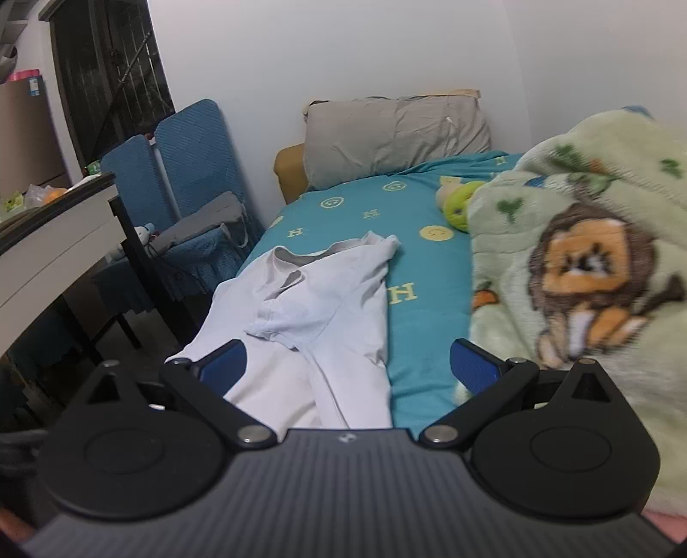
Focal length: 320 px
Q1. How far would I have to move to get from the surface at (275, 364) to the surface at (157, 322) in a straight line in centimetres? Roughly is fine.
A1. 140 cm

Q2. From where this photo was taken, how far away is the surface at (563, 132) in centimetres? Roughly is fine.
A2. 92 cm

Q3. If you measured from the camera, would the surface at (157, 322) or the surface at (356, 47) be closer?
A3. The surface at (356, 47)

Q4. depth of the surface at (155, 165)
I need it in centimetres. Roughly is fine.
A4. 131 cm

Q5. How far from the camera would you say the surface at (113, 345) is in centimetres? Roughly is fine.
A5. 135 cm

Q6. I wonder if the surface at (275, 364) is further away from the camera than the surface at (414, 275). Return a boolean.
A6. False

